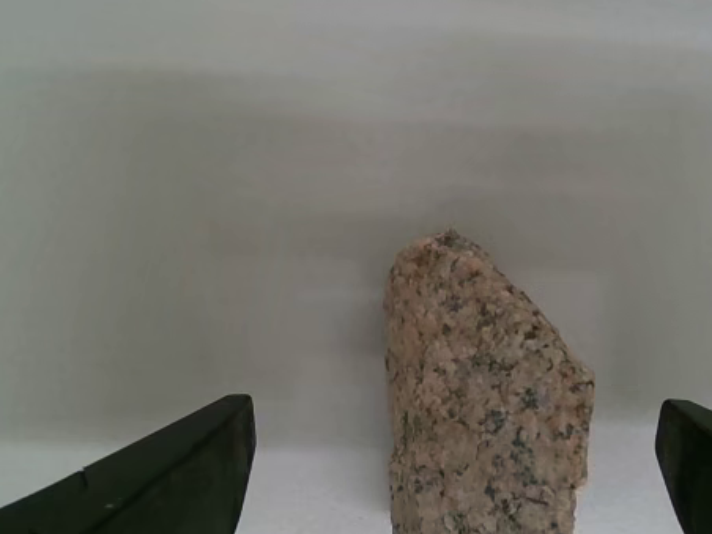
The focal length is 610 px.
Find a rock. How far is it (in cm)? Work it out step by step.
Pixel: (490, 394)
Edge pixels: (396, 445), (587, 440)
Apparent span = √((587 − 396)² + (445 − 440)²) = 191 px
True span ≈ 3.1 cm
Distance from the camera = focal length × true span ÷ apparent span = 610 × 3.1 ÷ 191 = 9.9 cm
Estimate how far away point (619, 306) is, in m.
0.136
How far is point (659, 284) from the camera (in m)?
0.136
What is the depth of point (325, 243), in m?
0.130
